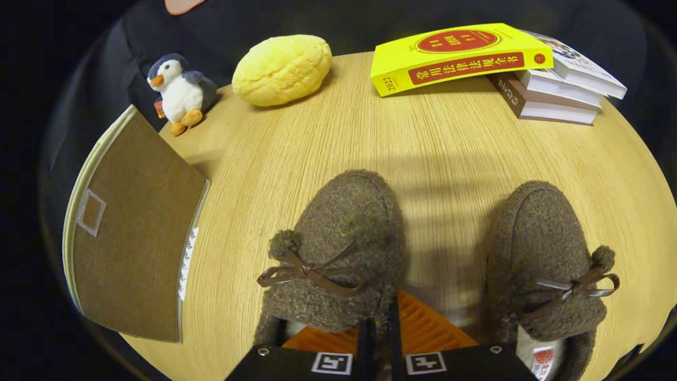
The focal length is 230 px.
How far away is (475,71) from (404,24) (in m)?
0.324

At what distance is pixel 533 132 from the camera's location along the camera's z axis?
0.209m

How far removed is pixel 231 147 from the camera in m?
0.342

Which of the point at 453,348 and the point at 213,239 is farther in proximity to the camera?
the point at 213,239

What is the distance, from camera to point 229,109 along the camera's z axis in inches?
17.00

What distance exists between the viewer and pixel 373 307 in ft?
0.349

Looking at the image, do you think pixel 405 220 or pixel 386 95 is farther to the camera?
pixel 386 95

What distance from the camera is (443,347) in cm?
6.9

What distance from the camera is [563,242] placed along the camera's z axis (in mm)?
87

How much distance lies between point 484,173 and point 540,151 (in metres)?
0.090

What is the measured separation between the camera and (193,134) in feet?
1.387

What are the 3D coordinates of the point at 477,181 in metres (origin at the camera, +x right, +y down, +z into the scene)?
(0.135, -0.012, 0.201)

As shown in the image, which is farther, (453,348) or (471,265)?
(471,265)

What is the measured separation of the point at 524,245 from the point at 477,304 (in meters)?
0.075

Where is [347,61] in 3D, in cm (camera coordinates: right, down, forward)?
(0.6, -30.5, 41.6)

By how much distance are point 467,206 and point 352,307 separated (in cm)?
15.1

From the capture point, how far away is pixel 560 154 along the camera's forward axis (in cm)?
18.2

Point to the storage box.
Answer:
(131, 232)
